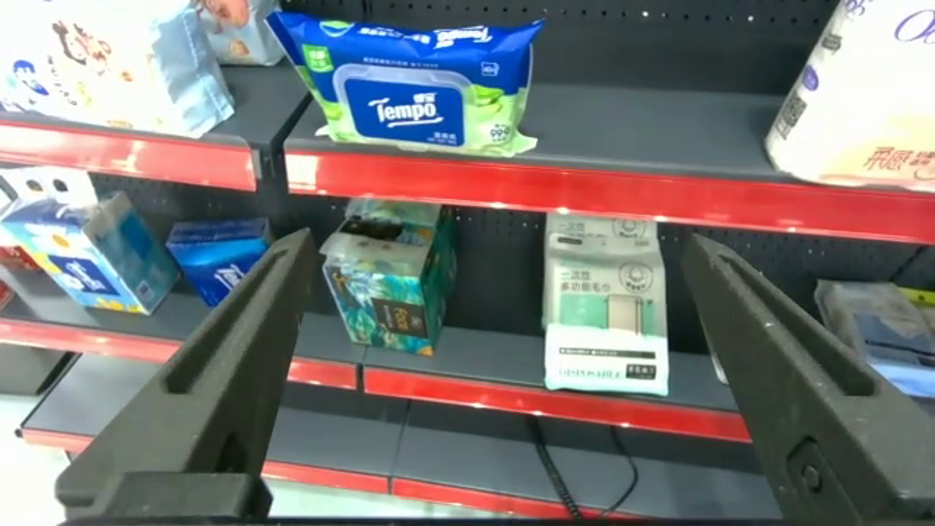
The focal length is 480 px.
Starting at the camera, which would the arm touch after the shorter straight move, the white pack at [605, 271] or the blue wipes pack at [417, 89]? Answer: The blue wipes pack.
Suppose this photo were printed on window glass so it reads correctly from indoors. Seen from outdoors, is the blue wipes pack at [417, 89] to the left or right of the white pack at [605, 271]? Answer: Right.
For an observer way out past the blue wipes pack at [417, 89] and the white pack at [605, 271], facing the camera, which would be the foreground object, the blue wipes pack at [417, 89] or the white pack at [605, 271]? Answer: The white pack.
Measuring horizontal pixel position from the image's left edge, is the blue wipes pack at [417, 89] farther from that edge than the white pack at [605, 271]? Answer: No.
